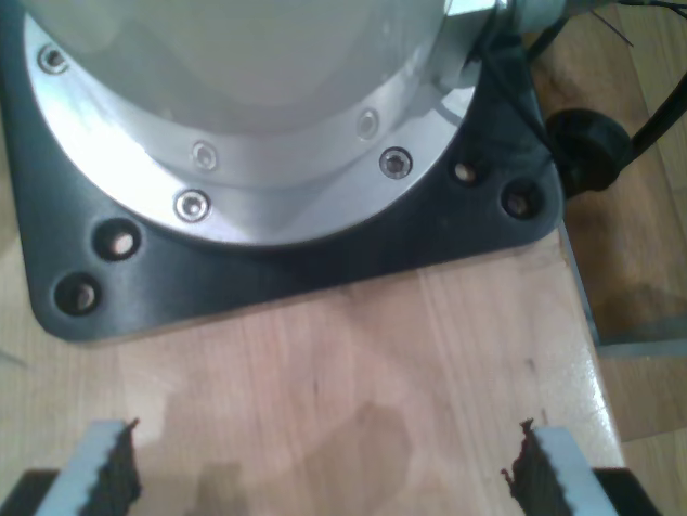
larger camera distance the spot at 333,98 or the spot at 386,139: The spot at 386,139.
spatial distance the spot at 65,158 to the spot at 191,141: 2 inches.
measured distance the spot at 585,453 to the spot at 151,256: 5 inches.
